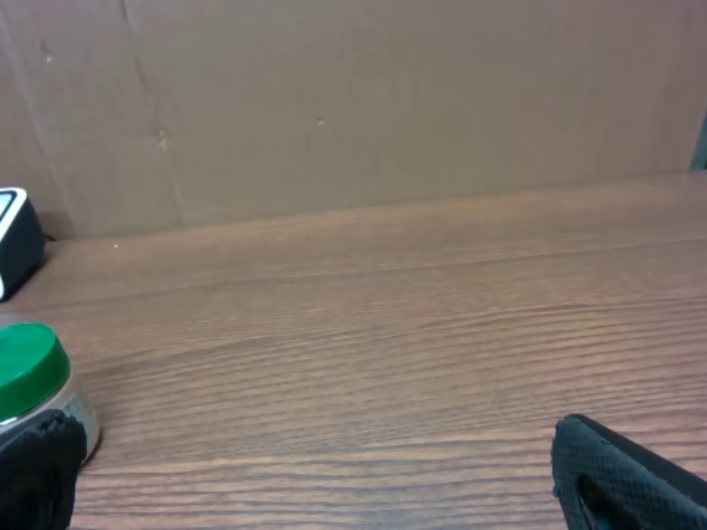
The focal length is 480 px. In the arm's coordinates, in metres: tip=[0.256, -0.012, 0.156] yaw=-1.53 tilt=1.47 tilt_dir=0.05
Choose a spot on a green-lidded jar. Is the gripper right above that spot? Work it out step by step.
Green-lidded jar: at (3, 380)
Where the gripper would land: below the picture
Offset right in the picture ≈ -0.186 m
Offset up in the picture ≈ 0.126 m
Picture right, in the arm's axes = (cos(yaw), sin(yaw)) = (cos(-1.53), sin(-1.53)) = (0.041, -0.999)
Picture up, in the arm's axes = (-sin(yaw), cos(yaw)) = (0.999, 0.041)
Move = offset right × picture right + offset up × picture up = -0.186 × (0.041, -0.999) + 0.126 × (0.999, 0.041) = (0.118, 0.191) m
Goal = tip + move = (0.256, -0.012) + (0.118, 0.191) = (0.374, 0.179) m
Distance to move = √(0.118² + 0.191²) = 0.225 m
Lined up (within 0.02 m)? 0.225 ≥ 0.02, so no
